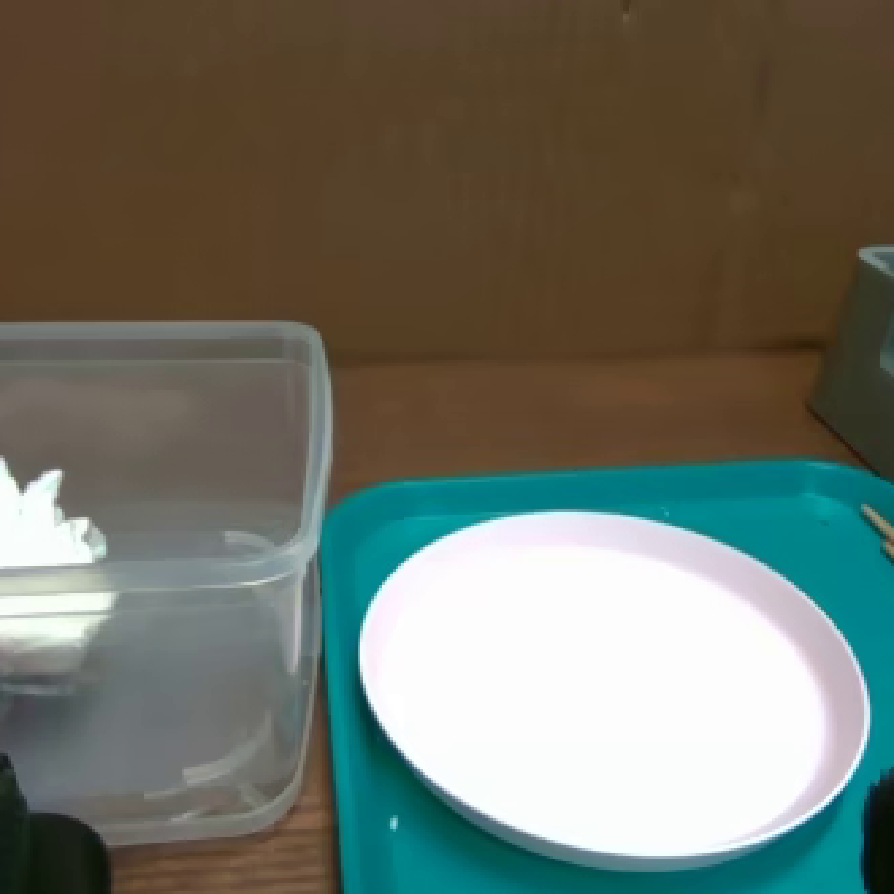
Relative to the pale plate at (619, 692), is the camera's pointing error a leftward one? Yes.
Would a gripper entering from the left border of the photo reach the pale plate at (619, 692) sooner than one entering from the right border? No.
